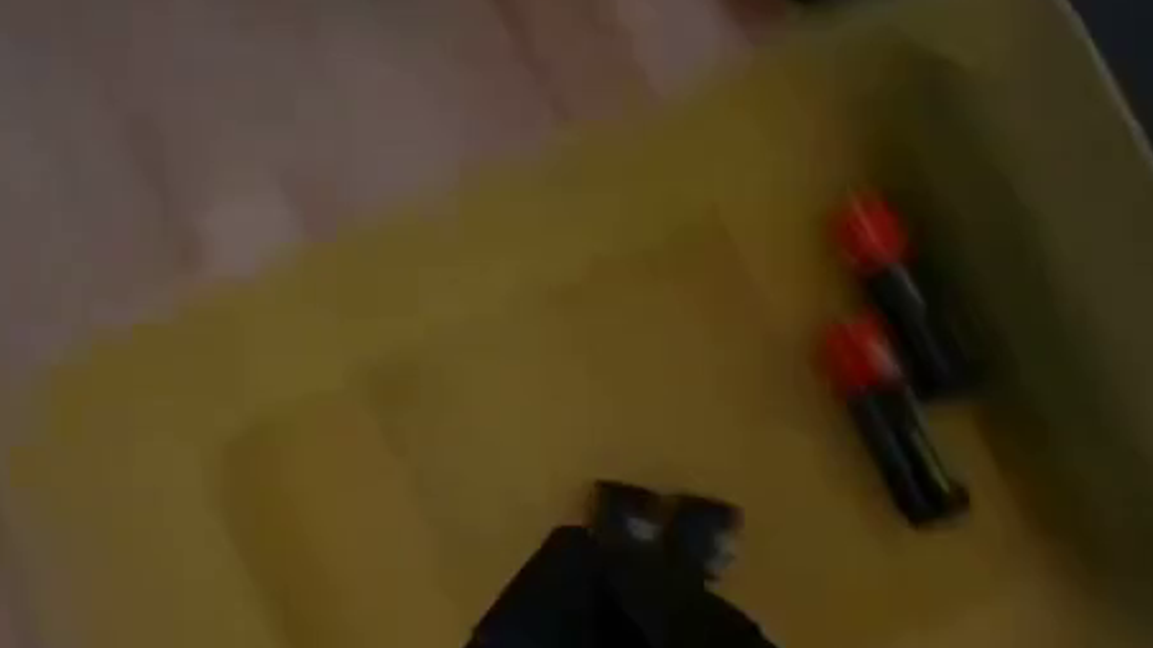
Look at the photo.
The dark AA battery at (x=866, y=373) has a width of 12 millimeters.
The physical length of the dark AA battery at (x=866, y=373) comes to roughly 45 millimeters.
